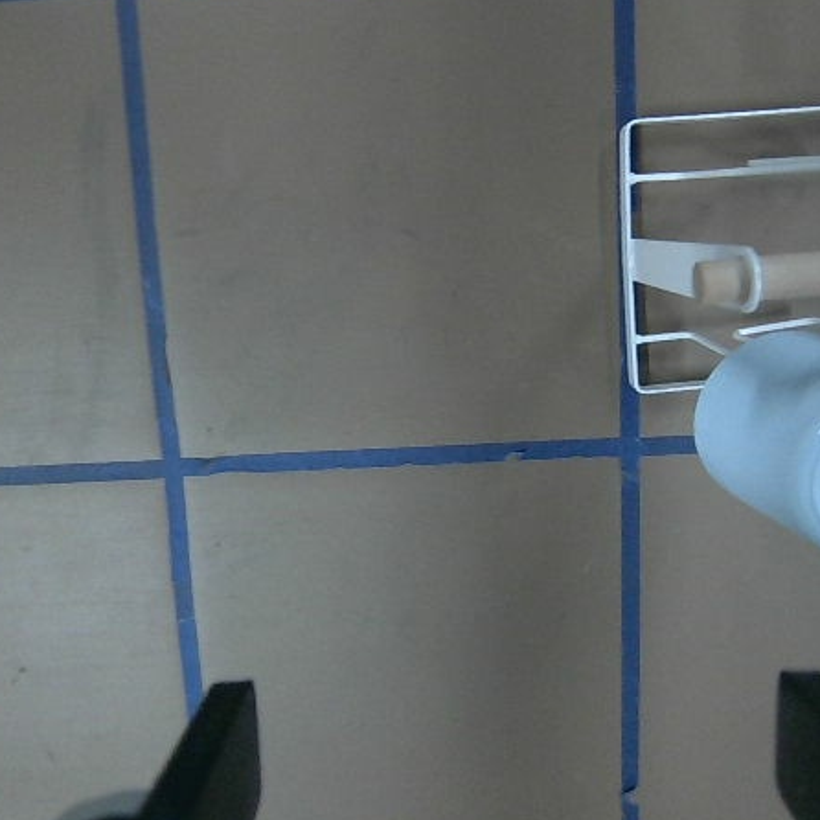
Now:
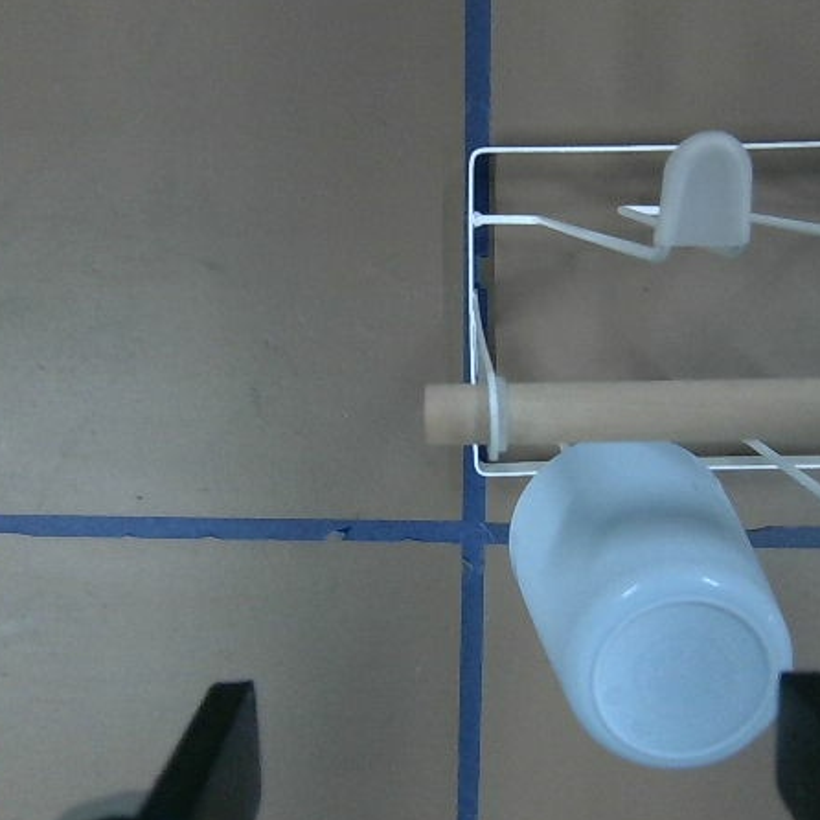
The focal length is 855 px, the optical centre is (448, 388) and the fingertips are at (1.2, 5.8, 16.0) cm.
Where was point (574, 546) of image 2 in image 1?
[775, 400]
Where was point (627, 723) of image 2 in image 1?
out of view
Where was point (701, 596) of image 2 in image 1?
out of view
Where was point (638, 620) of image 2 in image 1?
out of view
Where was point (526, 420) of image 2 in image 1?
[777, 279]
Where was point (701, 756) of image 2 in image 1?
out of view
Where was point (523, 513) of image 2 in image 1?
[710, 397]
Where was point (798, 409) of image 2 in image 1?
out of view
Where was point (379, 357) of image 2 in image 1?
[549, 300]
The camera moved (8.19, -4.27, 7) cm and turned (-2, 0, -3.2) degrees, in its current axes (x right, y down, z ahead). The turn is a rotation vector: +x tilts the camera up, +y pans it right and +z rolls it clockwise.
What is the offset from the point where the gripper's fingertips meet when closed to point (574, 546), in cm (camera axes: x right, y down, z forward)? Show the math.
In image 1: (775, 400)
Lens distortion: small
With the camera's turn undone = (775, 400) rotated by (2, 0, 3.2) degrees = (775, 388)
Shift in x = 775 - 574 = 201 px
Pixels from centre = 775 - 448 = 327 px
Depth = (focal length * move right - pixels from centre * move ahead) / shift = (855 * 8.19 - 327 * 7) / 201 = (7002.45 - 2289) / 201 = 4713.45 / 201 = 23.4 cm
Right of the camera = (x - centre x) * depth / focal length = (574 - 448) * 23.4 / 855 = 3.4 cm
Down from the camera = (y - centre y) * depth / focal length = (546 - 388) * 23.4 / 855 = 4.3 cm
Offset = (right, down, depth) - fingertips = (3.4, 4.3, 23.4) - (1.2, 5.8, 16.0) = (2.2, -1.5, 7.4) cm
Between the fingers? no
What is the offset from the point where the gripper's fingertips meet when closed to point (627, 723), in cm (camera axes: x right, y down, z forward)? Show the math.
In image 1: out of view, so can't triangulate
Depth by eye ~ 21.2 cm
Right of the camera = (x - centre x) * depth / focal length = (627 - 448) * 21.2 / 855 = 4.4 cm
Down from the camera = (y - centre y) * depth / focal length = (723 - 388) * 21.2 / 855 = 8.3 cm
Offset = (right, down, depth) - fingertips = (4.4, 8.3, 21.2) - (1.2, 5.8, 16.0) = (3.2, 2.5, 5.2) cm
Between the fingers? no
